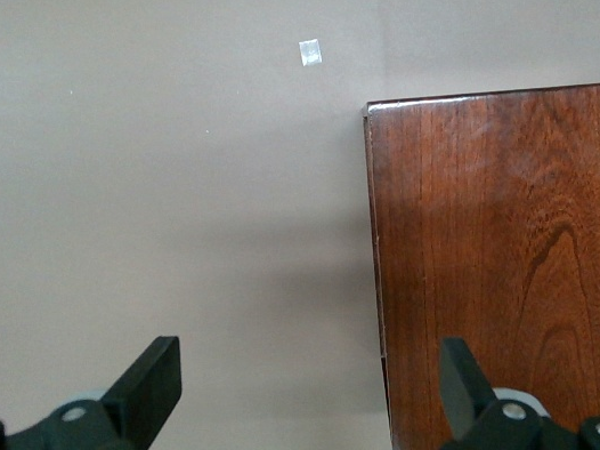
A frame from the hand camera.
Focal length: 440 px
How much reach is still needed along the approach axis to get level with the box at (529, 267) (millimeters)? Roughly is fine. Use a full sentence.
The box at (529, 267) lies ahead of the gripper tips, along the gripper axis, by 206 millimeters.
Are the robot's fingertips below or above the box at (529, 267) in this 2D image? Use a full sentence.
The robot's fingertips appear below the box at (529, 267) in the 2D image.
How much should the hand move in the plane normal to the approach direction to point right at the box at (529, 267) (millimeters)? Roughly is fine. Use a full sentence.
The sideways and vertical offset from the gripper's axis to the box at (529, 267) is 171 millimeters to the right and 29 millimeters down.
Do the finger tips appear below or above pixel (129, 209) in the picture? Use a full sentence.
In the picture, the finger tips are below pixel (129, 209).
